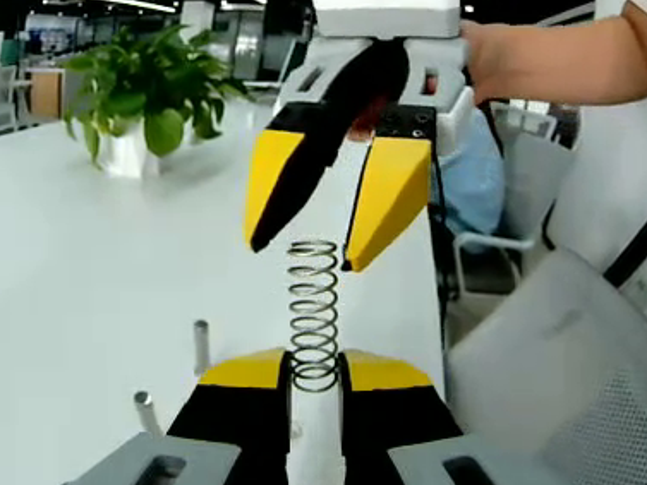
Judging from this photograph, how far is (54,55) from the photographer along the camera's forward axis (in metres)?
4.160

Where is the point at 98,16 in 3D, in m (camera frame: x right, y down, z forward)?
(-3.842, -3.743, 4.395)

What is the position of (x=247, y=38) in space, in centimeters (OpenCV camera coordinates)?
(-120.3, -326.4, 508.3)

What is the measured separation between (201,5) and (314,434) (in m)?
6.349

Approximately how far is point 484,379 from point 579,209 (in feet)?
8.331

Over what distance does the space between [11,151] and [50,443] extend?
2.692 ft

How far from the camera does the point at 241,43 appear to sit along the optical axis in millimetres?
5105

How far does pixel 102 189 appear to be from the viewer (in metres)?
0.555

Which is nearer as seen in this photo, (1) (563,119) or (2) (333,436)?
(2) (333,436)

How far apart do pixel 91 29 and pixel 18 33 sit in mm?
2628

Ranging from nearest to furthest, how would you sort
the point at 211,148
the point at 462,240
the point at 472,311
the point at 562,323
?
the point at 562,323 → the point at 211,148 → the point at 462,240 → the point at 472,311

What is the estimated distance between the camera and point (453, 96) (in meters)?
0.132

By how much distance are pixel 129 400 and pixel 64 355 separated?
8.0 cm

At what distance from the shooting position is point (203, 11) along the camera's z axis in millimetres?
4800

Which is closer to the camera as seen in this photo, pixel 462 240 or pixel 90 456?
pixel 90 456

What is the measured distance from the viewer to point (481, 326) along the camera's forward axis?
0.327 m

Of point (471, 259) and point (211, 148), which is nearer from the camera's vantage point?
point (211, 148)

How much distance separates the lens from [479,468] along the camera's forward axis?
0.188 feet

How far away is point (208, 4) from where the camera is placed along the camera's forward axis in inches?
188.14

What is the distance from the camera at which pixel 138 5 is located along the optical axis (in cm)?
460.0

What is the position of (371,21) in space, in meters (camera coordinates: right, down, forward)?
(0.026, -0.109, 0.156)

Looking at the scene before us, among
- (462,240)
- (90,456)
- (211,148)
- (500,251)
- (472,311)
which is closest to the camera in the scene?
(90,456)

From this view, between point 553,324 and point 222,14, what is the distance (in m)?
6.251
